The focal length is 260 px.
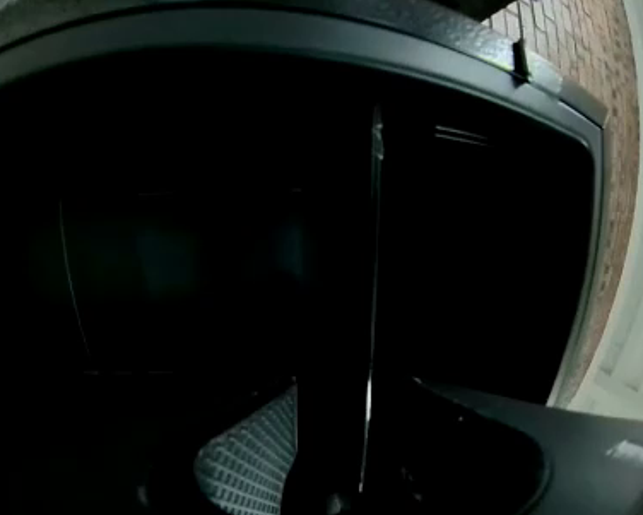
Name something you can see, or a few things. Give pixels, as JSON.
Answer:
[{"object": "shelf", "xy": [370, 295]}]

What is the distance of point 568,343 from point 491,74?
0.565 feet

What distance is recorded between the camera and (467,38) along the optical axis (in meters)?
0.08

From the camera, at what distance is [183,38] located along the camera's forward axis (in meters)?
0.06

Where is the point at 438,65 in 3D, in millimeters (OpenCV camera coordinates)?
(44, -75, 80)

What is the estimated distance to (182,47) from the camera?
7.4 cm

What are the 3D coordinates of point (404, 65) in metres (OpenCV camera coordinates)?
(0.029, -0.071, 0.078)

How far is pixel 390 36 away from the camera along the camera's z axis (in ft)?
0.24

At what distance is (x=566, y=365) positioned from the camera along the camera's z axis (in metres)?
0.13

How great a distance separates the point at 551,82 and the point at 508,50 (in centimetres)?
2.9

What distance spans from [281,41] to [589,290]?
0.22 metres

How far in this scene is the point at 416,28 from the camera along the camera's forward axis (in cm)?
7.3

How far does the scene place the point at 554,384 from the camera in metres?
0.13

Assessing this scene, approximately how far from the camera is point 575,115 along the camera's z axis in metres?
0.10
